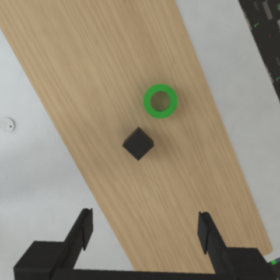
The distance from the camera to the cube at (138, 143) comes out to 34.6 cm.
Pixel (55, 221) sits 42.0 cm from the camera.
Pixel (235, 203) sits 40.1 cm from the camera.
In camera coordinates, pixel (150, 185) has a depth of 39.8 cm.
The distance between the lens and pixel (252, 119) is 37.0 cm.
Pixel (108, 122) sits 37.5 cm from the camera.
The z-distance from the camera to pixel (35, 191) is 40.8 cm.
